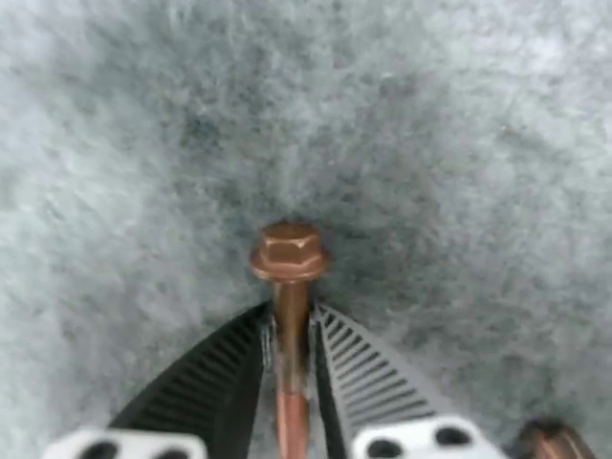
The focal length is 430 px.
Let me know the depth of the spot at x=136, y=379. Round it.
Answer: Approx. 6 in.
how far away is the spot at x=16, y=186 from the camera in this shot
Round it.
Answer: Approx. 5 in.
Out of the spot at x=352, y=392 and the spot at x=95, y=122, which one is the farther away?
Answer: The spot at x=95, y=122.
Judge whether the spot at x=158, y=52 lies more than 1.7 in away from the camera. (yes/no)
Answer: Yes.
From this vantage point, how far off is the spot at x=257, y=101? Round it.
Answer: Approx. 4 in.
